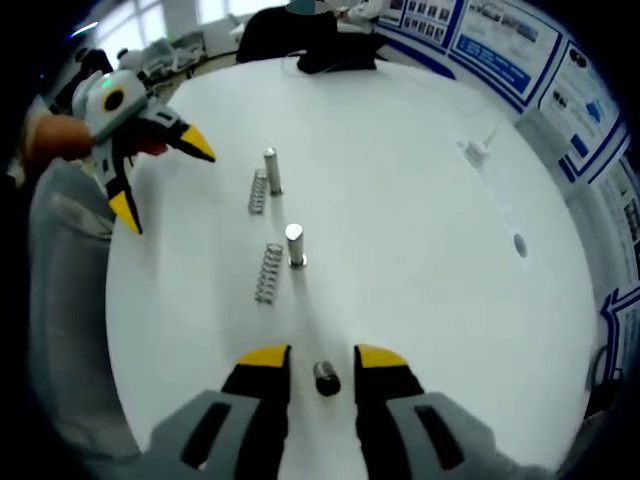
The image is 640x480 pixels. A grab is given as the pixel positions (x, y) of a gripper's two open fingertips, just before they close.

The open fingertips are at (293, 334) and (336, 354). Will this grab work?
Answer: No

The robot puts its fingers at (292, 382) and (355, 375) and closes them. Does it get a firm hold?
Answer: Yes

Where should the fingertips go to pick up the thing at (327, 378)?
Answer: [[319, 355], [329, 398]]

